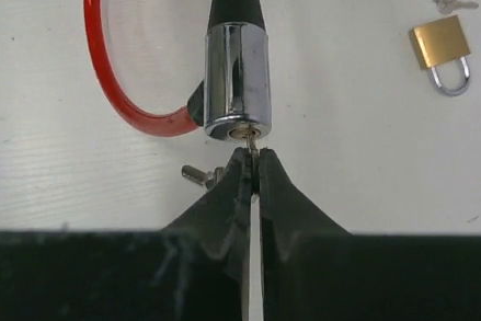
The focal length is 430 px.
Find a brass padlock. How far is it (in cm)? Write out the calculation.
Location: (441, 44)
Edges: (433, 22), (457, 94)
Size in the image = sqrt((457 - 433)**2 + (94 - 22)**2) = 76 px
Physical size ~ 7.1 cm
Depth = focal length * physical size / size in the image = 430 * 7.1 / 76 = 40.2 cm
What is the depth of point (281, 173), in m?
0.117
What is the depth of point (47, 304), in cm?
3.1
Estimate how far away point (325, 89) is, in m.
0.382
